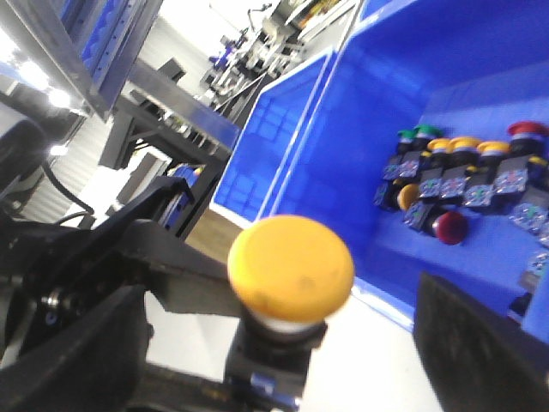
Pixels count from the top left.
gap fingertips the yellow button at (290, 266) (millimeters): 13
